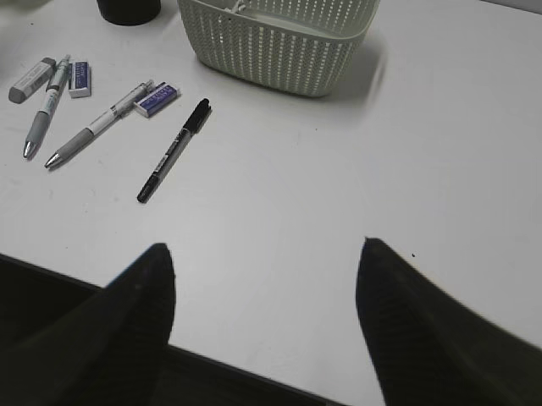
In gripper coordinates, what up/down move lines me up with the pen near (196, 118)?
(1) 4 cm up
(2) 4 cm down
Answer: 2
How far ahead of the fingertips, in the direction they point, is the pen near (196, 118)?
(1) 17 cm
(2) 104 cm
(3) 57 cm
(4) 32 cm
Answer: 4
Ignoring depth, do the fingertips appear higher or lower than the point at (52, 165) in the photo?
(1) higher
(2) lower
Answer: 2
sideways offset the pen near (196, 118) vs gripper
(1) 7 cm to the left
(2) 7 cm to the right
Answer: 1
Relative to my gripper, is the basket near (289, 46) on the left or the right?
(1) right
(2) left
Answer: 1
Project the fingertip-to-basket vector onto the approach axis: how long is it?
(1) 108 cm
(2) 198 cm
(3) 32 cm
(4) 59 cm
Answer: 3
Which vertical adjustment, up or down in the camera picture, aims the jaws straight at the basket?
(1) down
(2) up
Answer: 2
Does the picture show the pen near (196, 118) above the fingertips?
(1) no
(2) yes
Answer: 2
